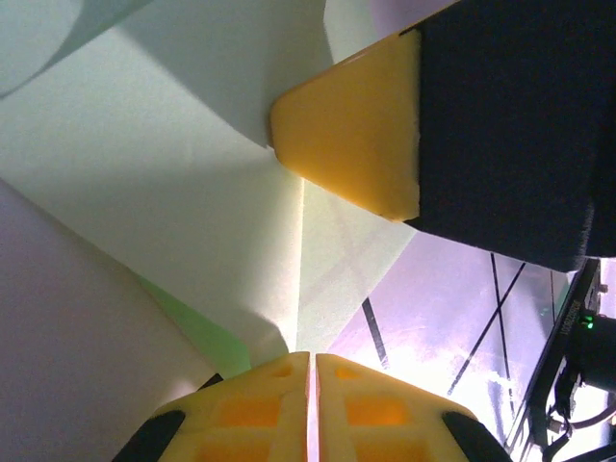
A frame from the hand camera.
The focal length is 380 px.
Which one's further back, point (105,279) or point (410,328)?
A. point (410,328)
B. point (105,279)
A

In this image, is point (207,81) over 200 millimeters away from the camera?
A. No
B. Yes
A

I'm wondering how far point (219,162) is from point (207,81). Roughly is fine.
17 millimeters.

